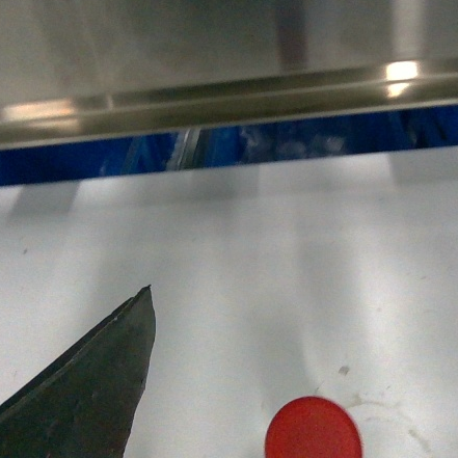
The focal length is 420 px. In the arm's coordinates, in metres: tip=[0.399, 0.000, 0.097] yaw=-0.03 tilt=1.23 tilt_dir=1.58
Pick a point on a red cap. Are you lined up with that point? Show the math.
Red cap: pixel (314, 430)
Going straight down, the gripper lands at: (335, 412)
Offset right in the picture ≈ -0.009 m
Offset up in the picture ≈ -0.006 m
Picture right, in the arm's axes = (cos(yaw), sin(yaw)) = (cos(-0.03), sin(-0.03)) = (1.000, -0.030)
Picture up, in the arm's axes = (-sin(yaw), cos(yaw)) = (0.030, 1.000)
Move = offset right × picture right + offset up × picture up = -0.009 × (1.000, -0.030) + (-0.006) × (0.030, 1.000) = (-0.009, -0.006) m
Goal = tip + move = (0.399, 0.000) + (-0.009, -0.006) = (0.390, -0.006) m
Distance to move = √((-0.009)² + (-0.006)²) = 0.011 m
Lined up (within 0.02 m)? 0.011 < 0.02, so yes
